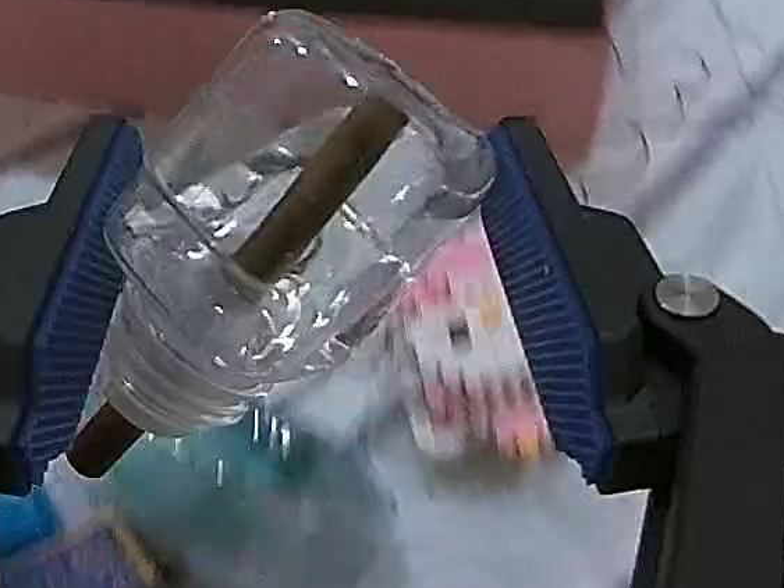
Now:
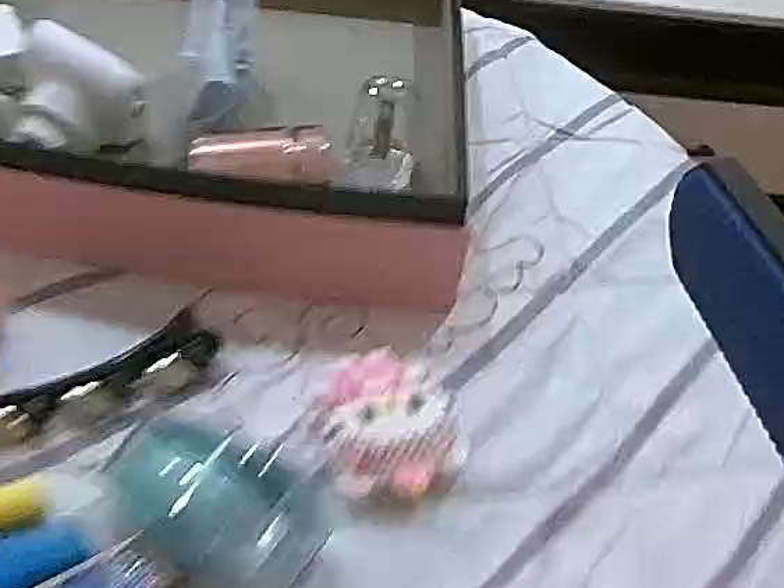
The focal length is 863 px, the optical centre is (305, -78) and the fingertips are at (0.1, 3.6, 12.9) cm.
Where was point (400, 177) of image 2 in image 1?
out of view
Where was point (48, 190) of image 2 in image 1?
[47, 8]
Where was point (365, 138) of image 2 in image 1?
out of view
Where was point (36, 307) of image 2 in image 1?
[24, 165]
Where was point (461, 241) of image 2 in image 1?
[600, 54]
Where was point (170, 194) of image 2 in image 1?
[201, 1]
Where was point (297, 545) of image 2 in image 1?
[344, 539]
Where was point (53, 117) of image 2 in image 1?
out of view
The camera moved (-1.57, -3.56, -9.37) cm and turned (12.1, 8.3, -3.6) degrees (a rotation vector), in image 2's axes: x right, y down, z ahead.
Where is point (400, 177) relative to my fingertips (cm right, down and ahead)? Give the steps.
Match in image 1: out of view, so can't triangulate
Estimated depth ≈ 35.9 cm
Right of the camera ≈ 4.1 cm
Down from the camera ≈ 11.0 cm
From the fingertips = (right, down, depth) − fingertips = (4.1, 11.0, 35.9) − (0.1, 3.6, 12.9) = (4.0, 7.4, 23.0) cm
If I closed now, would that point be between the fingertips? no
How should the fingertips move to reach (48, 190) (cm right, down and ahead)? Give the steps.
Match in image 1: (47, 8)
Lens distortion: significant, but it mostly cancels in the depth
Corrected for the turn = (47, 8) rotated by (-12.1, -8.3, 3.6) degrees = (-124, 187)
Shift in x = -124 − 48 = -172 px
Pixels from centre = -124 − 305 = -429 px
Depth = (focal length × move right − pixels from centre × move ahead) ÷ shift = (863 × (-1.57) − (-429) × (-9.37)) ÷ (-172) = (-1354.91 − 4019.73) ÷ (-172) = -5374.64 ÷ (-172) = 31.2 cm
Right of the camera ≈ -10.0 cm
Down from the camera ≈ 10.4 cm
From the fingertips = (right, down, depth) − fingertips = (-10.0, 10.4, 31.2) − (0.1, 3.6, 12.9) = (-10.1, 6.8, 18.3) cm
If I closed now, would that point be between the fingertips? no
